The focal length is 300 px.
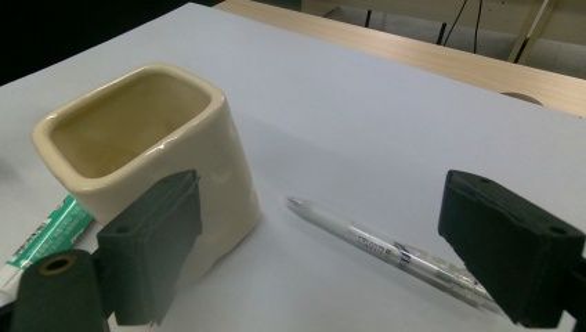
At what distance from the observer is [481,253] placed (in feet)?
0.26

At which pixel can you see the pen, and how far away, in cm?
(386, 255), 19.5 cm

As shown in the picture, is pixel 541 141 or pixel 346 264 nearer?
pixel 346 264

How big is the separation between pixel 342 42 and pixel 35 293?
1.493 ft

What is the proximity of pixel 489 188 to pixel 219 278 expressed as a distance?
0.553ft

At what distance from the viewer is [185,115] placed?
0.627 feet

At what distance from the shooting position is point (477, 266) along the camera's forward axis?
0.270 ft

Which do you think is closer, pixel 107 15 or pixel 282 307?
pixel 282 307

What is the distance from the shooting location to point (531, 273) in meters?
0.07

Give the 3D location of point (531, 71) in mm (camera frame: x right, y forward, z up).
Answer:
(278, 346, 109)

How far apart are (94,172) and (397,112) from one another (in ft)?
0.83

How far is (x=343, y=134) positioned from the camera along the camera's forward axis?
0.28 metres

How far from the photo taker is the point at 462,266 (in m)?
0.19

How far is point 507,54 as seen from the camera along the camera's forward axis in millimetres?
1447

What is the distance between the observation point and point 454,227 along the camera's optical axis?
9.1cm

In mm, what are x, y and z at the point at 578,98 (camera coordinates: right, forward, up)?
(293, 307, 68)

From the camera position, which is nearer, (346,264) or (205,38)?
(346,264)

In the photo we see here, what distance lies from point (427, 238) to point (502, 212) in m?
0.14
